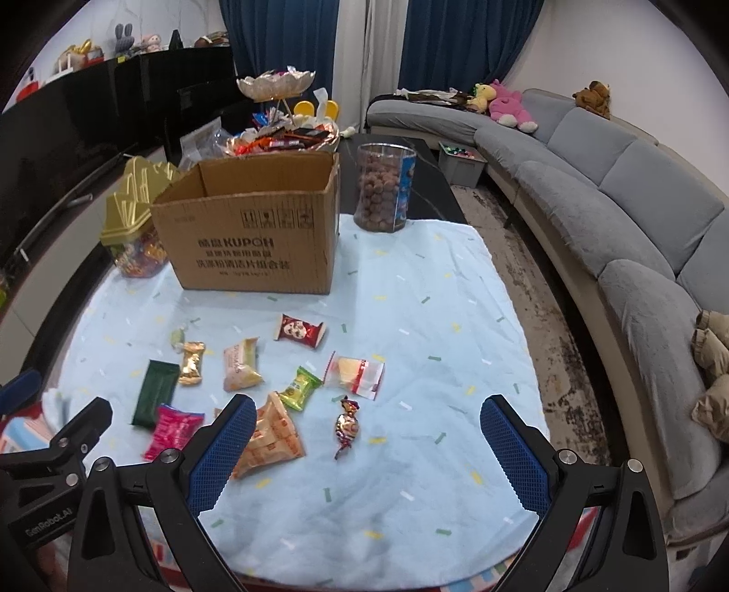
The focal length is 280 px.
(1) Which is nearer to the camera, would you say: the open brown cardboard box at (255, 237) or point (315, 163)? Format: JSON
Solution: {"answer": "open brown cardboard box at (255, 237)"}
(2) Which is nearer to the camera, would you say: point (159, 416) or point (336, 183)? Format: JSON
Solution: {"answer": "point (159, 416)"}
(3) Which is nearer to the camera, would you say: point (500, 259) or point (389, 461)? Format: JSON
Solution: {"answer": "point (389, 461)"}
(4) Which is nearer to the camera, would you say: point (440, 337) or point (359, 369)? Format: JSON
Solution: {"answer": "point (359, 369)"}
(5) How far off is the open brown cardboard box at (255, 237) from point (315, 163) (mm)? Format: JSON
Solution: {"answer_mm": 155}
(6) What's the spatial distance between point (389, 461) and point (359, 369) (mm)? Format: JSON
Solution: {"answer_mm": 102}
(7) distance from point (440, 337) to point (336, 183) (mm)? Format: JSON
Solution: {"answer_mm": 226}
